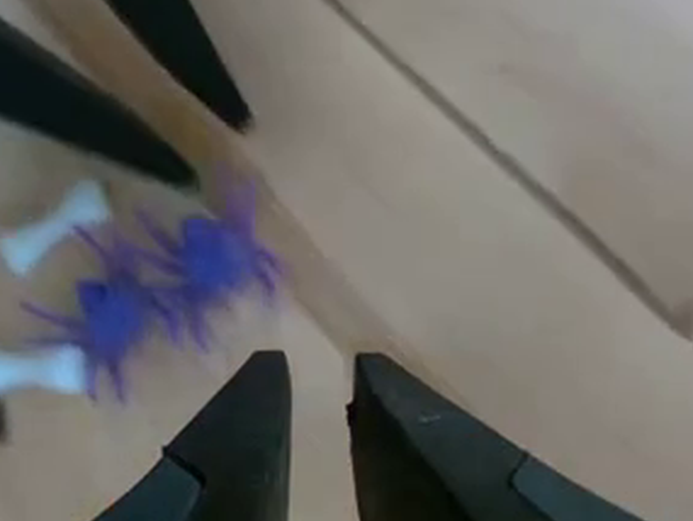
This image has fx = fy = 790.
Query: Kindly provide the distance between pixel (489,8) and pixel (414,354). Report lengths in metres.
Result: 0.064
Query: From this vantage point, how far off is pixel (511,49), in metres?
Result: 0.146
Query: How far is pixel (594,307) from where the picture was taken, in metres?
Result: 0.139
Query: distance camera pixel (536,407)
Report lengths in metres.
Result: 0.139
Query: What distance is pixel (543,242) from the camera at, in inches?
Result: 5.6
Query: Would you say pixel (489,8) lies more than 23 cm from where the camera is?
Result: No.
